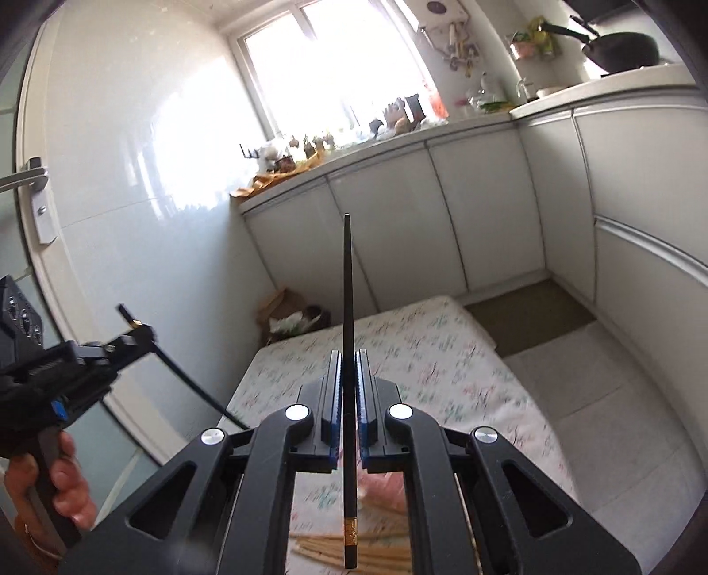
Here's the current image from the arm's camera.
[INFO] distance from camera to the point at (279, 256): 112.3 cm
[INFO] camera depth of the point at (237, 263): 96.8 cm
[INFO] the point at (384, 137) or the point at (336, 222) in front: the point at (336, 222)
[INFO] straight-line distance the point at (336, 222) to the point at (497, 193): 64.9 cm
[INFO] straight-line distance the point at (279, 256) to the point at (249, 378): 60.1 cm
